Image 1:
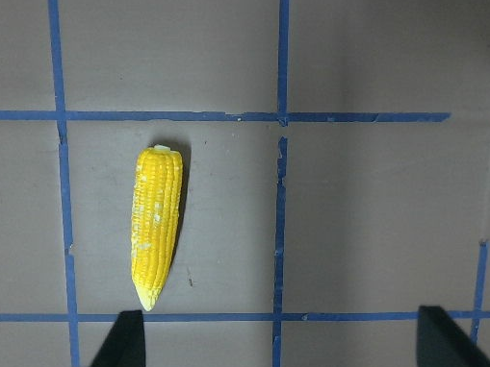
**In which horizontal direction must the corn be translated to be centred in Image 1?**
right

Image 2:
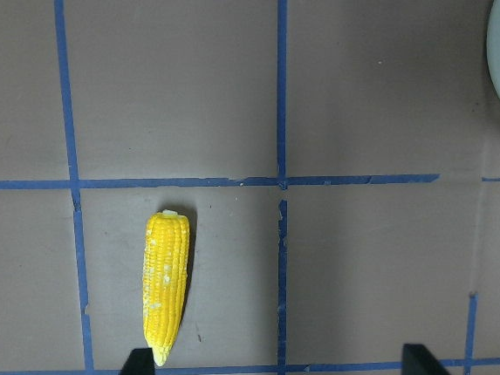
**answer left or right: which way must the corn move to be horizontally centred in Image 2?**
right

